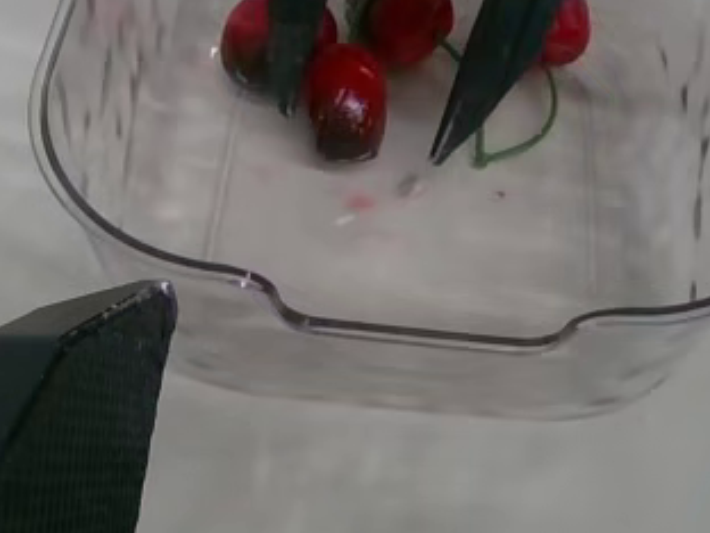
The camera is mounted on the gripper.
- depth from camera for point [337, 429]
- approximately 21.8 cm
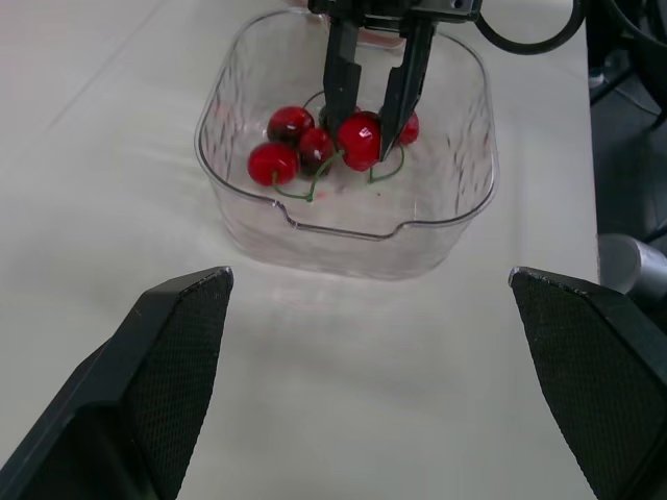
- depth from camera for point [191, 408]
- approximately 7.4 cm
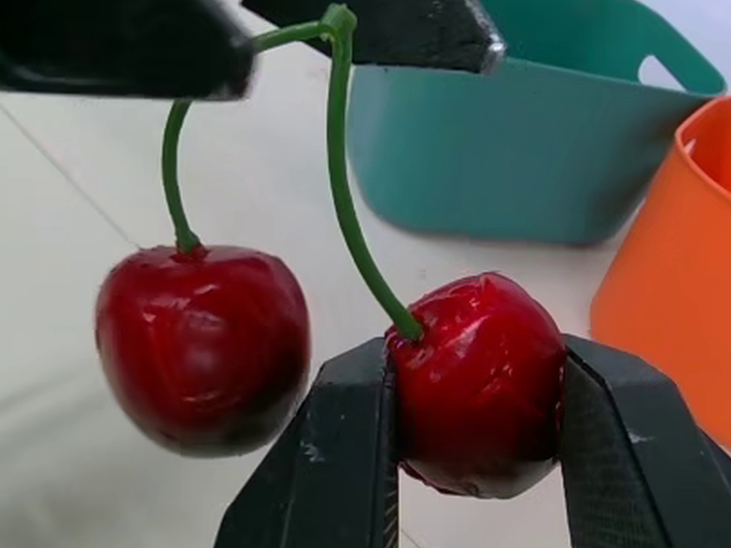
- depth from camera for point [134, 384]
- approximately 8.7 cm
